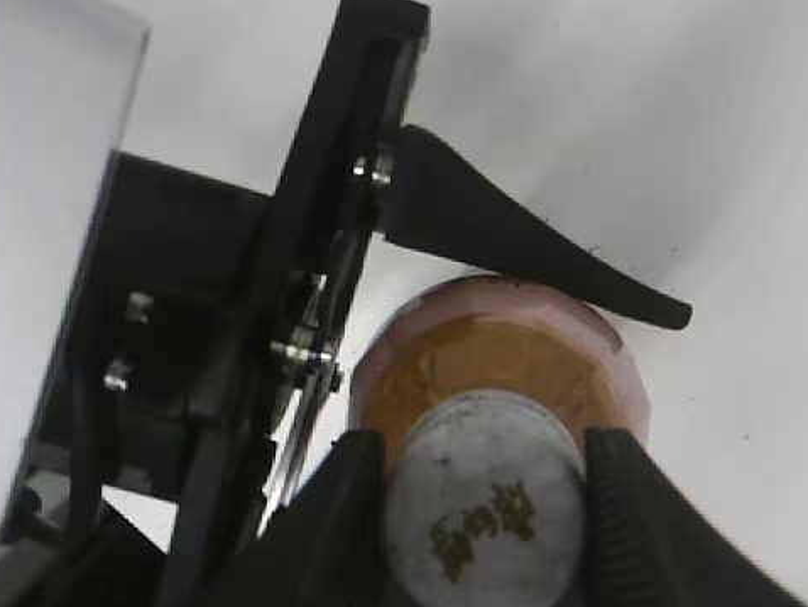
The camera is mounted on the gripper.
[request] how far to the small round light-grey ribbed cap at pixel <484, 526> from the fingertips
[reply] About 0.012 metres straight-line.
